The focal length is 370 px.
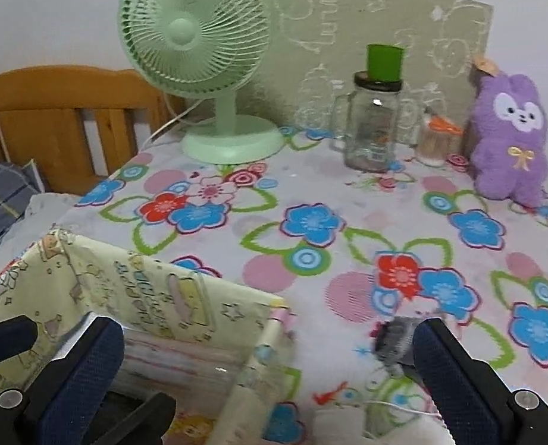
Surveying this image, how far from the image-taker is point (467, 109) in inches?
22.44

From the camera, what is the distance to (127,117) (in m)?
0.758

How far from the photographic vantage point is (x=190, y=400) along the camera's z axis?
0.217m

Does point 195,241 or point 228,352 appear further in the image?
point 195,241

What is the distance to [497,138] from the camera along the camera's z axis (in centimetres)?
47.3

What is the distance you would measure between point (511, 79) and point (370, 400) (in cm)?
55.8

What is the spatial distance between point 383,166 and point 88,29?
27.53 inches

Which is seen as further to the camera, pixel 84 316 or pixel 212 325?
pixel 84 316

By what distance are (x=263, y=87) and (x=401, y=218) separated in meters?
0.378

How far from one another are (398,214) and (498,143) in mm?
211

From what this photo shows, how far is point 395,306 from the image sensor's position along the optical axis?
1.087ft

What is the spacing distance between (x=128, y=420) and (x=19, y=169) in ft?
3.444

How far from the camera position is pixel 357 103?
491mm

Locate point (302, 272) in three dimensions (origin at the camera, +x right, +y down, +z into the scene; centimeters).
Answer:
(2.9, 5.1, 37.0)

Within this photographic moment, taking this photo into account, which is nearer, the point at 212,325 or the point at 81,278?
the point at 212,325

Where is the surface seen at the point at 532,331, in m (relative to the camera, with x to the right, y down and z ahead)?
(0.262, 0.111, 0.292)

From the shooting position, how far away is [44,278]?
0.809 feet

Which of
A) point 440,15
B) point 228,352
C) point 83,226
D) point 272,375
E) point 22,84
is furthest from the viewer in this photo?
point 22,84

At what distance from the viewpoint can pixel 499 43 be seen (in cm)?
48.3

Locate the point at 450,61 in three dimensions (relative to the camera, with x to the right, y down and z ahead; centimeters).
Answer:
(30.4, -27.5, 53.4)

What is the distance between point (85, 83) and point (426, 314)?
807 mm

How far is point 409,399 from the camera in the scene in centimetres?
25.2

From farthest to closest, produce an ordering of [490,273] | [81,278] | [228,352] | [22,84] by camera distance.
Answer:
[22,84], [490,273], [81,278], [228,352]
